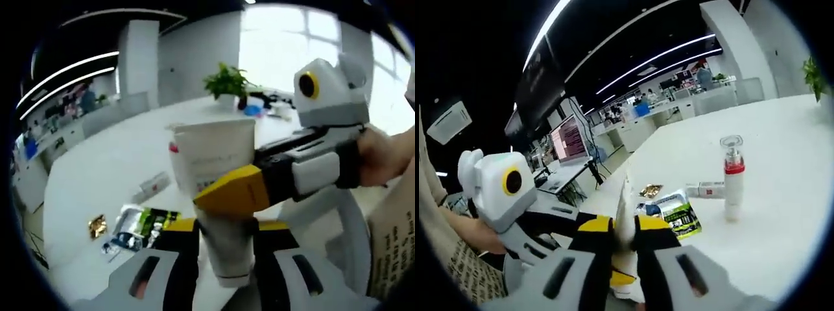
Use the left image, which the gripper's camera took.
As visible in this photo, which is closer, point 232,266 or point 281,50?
point 232,266

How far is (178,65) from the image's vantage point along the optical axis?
2.417 metres

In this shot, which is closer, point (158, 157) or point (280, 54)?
point (158, 157)

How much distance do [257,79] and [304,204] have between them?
2.222 m

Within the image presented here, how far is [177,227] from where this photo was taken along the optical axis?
8.5cm

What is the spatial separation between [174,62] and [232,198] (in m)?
3.382

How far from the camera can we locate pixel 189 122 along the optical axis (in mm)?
758

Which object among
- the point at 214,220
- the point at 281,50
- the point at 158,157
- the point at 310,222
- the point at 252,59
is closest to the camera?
the point at 214,220

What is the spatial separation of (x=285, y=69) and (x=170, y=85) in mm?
2520

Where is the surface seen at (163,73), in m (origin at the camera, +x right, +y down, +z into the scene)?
(-1.391, -2.090, 2.665)

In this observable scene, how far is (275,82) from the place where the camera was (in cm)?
183.3

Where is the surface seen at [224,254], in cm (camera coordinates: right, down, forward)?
(0.3, 8.5, 10.1)

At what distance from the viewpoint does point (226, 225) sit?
9.8 centimetres

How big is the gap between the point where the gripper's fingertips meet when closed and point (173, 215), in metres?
0.188

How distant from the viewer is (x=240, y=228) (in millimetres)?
99

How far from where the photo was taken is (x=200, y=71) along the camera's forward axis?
7.585ft

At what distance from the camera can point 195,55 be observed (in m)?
2.146

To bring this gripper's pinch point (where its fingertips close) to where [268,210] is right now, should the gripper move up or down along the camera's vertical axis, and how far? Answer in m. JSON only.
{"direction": "down", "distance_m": 0.066}

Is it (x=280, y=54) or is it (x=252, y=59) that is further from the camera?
(x=252, y=59)

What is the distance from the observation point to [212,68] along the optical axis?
2.185 meters

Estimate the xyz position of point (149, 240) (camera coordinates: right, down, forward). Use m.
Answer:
(-0.140, 0.160, 0.209)

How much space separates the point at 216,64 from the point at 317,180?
2.689m

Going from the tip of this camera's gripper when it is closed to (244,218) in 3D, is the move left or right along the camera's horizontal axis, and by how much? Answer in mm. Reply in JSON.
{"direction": "right", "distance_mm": 21}

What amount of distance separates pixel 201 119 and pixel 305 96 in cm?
74.6

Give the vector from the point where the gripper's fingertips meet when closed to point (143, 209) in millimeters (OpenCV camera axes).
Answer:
(-177, 66, 145)

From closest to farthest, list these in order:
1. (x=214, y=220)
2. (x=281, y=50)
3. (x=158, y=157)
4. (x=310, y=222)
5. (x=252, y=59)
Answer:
1. (x=214, y=220)
2. (x=310, y=222)
3. (x=158, y=157)
4. (x=281, y=50)
5. (x=252, y=59)

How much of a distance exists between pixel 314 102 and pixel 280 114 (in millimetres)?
956
